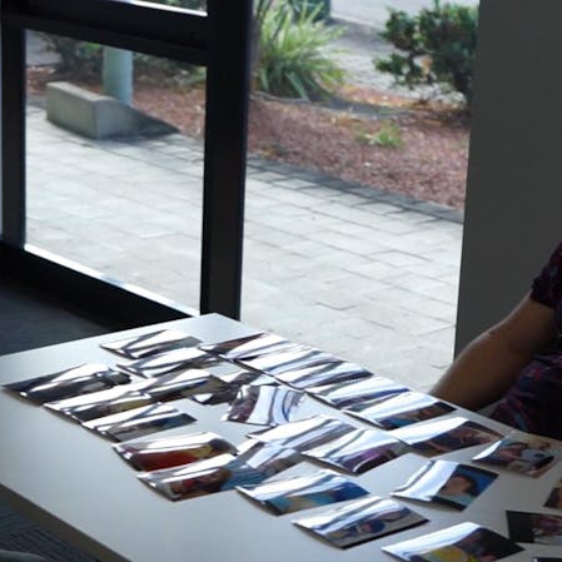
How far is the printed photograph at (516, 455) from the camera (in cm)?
221.5
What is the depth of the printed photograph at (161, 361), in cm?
265.0
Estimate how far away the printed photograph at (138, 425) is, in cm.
234.6
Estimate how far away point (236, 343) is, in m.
2.734
